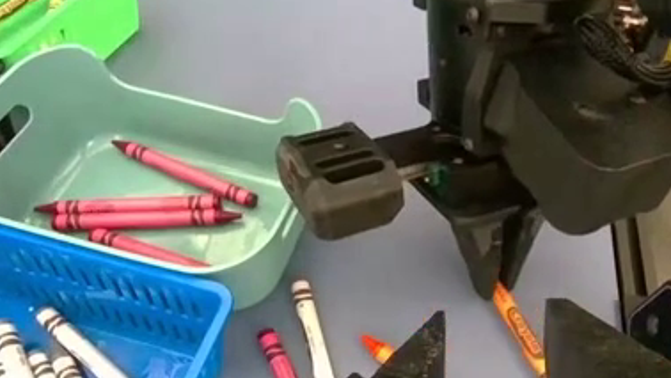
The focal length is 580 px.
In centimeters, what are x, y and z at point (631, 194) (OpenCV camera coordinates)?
(8.9, 0.1, 16.2)

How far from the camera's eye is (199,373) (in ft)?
0.704

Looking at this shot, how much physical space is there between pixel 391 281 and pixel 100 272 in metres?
0.130

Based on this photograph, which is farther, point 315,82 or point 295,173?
point 315,82

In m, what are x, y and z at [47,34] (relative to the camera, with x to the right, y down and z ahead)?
(-0.149, -0.080, 0.335)

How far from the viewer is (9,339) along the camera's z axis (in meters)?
0.265

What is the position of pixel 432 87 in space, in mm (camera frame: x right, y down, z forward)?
(38, -39, 220)

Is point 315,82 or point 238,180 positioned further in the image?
point 315,82

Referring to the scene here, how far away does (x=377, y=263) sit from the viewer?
0.296 metres

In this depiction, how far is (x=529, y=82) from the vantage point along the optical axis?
17.9 cm

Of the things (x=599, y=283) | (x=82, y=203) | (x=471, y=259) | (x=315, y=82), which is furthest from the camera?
(x=315, y=82)

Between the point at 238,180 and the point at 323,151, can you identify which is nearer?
the point at 323,151

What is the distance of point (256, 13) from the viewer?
0.420m

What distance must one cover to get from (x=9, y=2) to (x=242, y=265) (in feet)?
0.915

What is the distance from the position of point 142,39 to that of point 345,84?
137mm

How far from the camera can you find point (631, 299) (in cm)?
27.2

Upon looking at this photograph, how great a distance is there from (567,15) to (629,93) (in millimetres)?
34

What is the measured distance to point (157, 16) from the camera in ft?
1.376

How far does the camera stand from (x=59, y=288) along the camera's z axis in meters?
0.266

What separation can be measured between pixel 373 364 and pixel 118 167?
0.587 ft

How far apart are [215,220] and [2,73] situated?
0.125 meters

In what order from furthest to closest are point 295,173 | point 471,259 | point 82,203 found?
point 82,203 → point 471,259 → point 295,173

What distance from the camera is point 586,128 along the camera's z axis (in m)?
0.163
